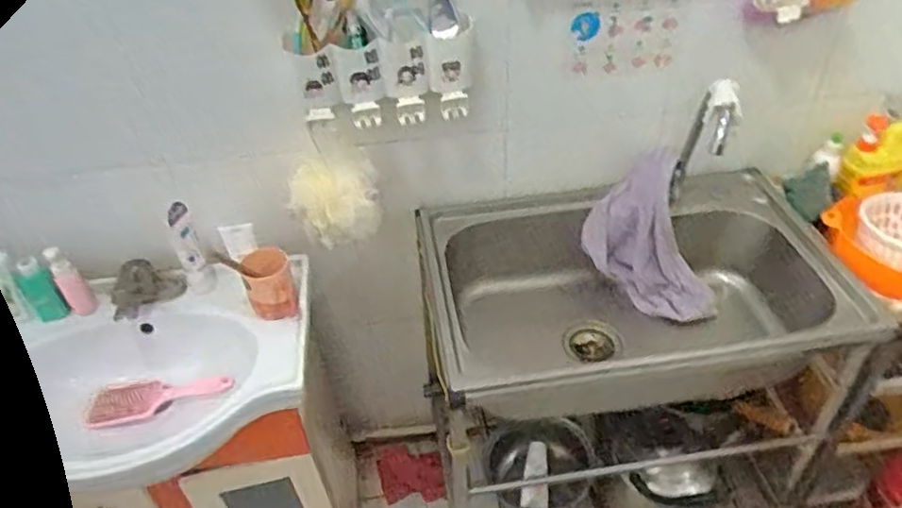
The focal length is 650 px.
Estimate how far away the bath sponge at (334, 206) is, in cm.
111.0
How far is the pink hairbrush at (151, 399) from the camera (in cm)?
114.0
